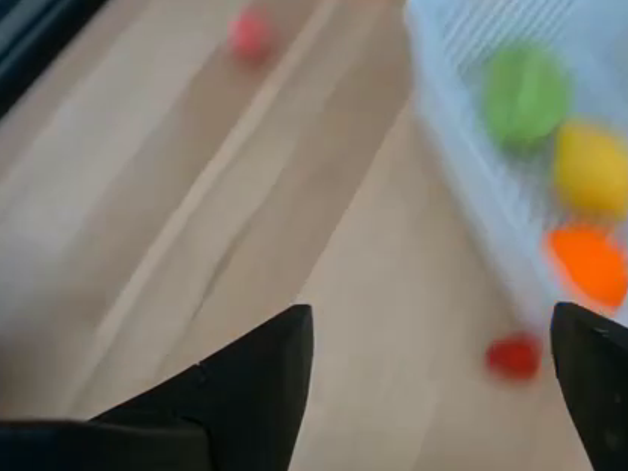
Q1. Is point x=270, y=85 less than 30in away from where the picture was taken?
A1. yes

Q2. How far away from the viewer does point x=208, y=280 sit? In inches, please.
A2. 11.1in

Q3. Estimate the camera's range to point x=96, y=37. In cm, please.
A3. 36.5cm

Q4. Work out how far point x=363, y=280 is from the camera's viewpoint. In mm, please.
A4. 273mm

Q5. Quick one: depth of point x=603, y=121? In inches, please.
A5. 11.6in

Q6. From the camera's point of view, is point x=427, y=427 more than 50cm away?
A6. no

